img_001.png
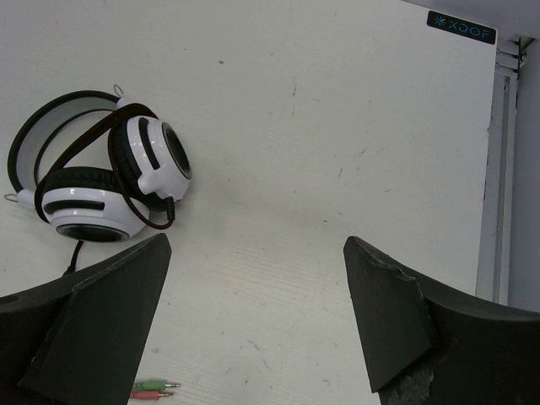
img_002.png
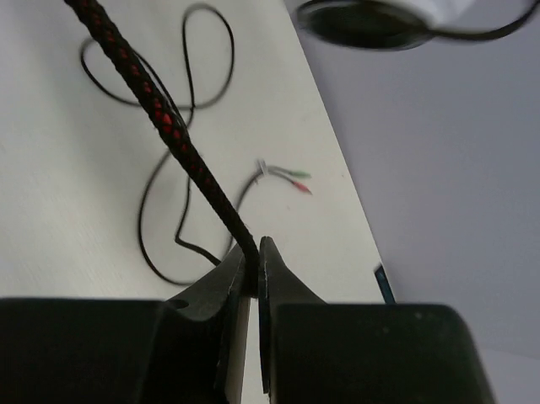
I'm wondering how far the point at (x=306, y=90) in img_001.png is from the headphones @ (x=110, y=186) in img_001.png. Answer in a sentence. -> I get 0.289 m.
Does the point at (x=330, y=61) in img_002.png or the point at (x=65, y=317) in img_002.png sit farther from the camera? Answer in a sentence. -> The point at (x=330, y=61) in img_002.png is farther.
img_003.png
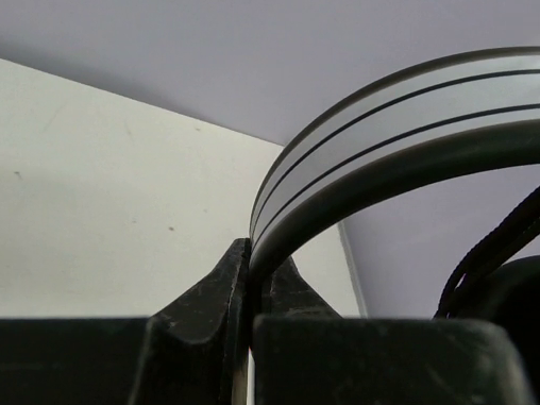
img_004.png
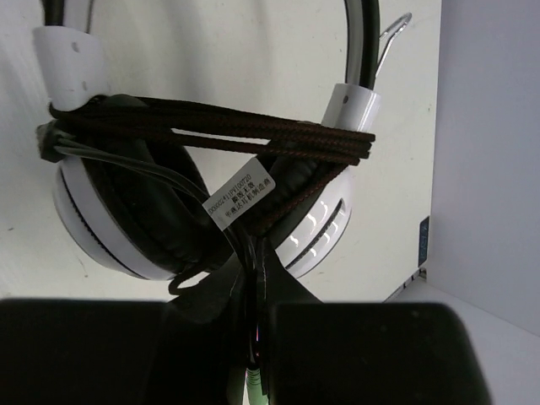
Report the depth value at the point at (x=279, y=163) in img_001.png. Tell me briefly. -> Estimated at 0.421 m.
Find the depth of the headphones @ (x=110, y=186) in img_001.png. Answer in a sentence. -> It's about 0.301 m away.
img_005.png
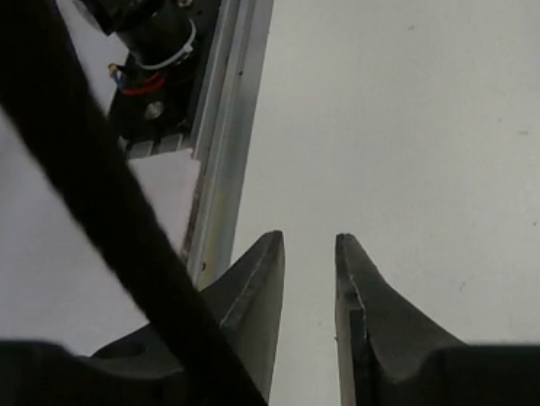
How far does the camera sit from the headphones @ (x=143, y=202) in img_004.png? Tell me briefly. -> 0.149 m.
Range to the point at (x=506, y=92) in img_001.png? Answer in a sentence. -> The point at (x=506, y=92) in img_001.png sits about 0.497 m away.
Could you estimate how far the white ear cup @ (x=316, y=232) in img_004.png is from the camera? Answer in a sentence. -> It's about 0.157 m away.
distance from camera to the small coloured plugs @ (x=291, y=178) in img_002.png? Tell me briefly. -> Maybe 0.560 m.
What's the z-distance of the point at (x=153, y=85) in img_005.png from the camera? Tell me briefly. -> 0.534 m or so.
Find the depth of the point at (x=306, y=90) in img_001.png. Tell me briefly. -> Depth: 0.459 m.
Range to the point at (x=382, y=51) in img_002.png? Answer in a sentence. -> I'd estimate 0.514 m.
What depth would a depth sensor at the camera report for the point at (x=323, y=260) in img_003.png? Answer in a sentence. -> It's roughly 0.793 m from the lens.
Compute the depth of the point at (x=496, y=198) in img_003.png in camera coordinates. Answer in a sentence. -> It's 0.719 m away.
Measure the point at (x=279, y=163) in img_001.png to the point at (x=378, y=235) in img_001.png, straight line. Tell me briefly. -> Looks like 0.152 m.
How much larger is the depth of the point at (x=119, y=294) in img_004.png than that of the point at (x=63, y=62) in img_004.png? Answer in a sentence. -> It's 0.159 m deeper.
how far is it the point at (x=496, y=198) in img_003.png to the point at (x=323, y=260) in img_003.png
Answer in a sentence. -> The distance is about 0.326 m.
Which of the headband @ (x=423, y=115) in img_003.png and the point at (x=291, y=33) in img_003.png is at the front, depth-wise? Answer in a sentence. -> The nearer one is the headband @ (x=423, y=115) in img_003.png.
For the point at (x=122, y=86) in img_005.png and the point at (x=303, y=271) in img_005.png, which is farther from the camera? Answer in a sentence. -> I'd go with the point at (x=122, y=86) in img_005.png.
